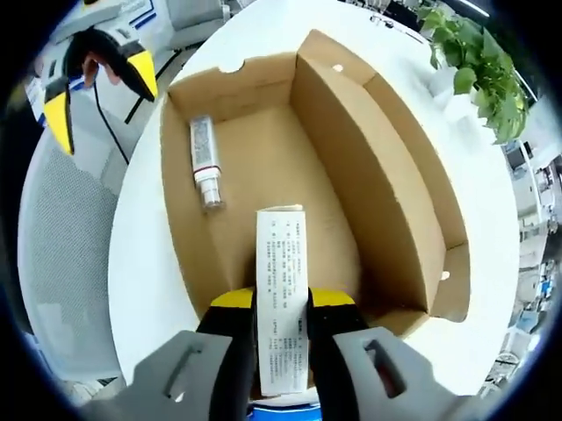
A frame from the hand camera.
**Question:** Let me check the distance from the small white printed carton near column 281, row 263 to the point at column 230, row 73.
**Answer:** 0.188 meters.

**Question:** camera to the small white printed carton near column 281, row 263 distance pls
**Answer:** 0.097 meters.

**Question:** What's the z-distance of the box floor near column 262, row 167 from the camera?
**Answer:** 0.207 meters.

